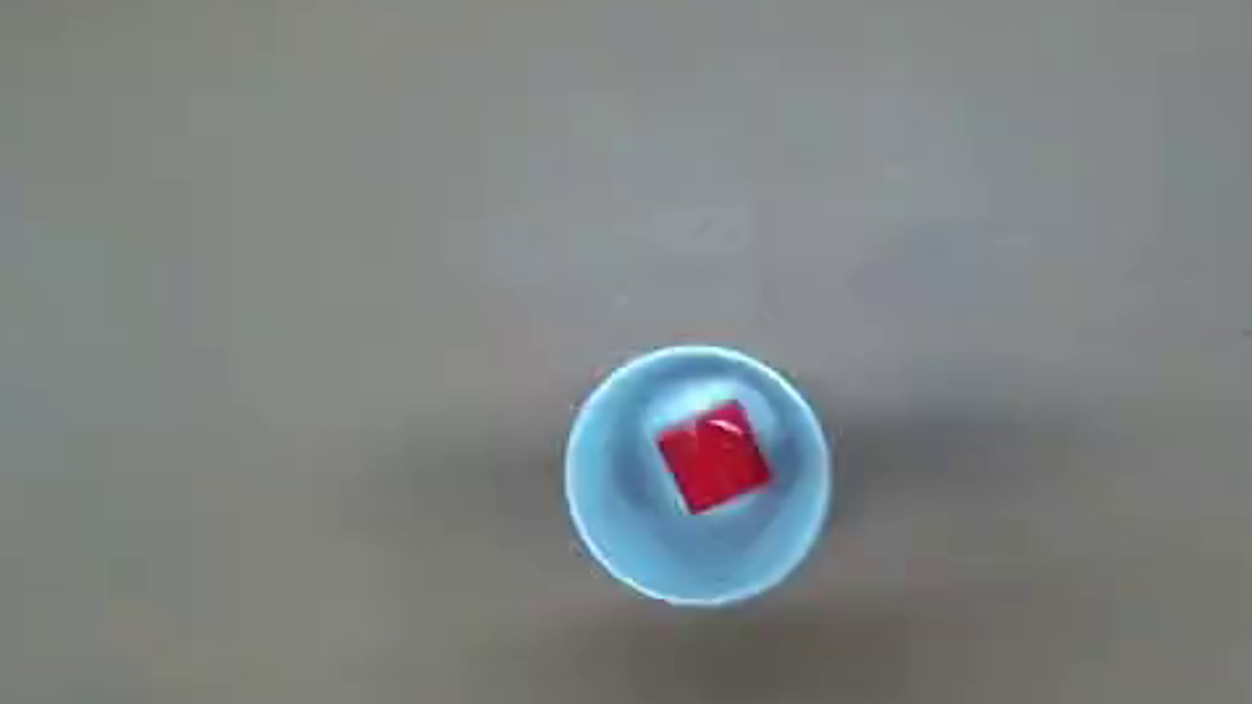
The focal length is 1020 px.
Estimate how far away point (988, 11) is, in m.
0.355
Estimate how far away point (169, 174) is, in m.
0.366
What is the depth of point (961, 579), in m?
0.385
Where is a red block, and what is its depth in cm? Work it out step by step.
Pixel: (715, 461)
Edge pixels: (696, 416), (733, 503)
Apparent span = √((733 - 696)² + (503 - 416)²) = 95 px
Physical span ≈ 3.1 cm
Depth = focal length · physical span / apparent span = 1020 · 3.1 / 95 = 33.3 cm
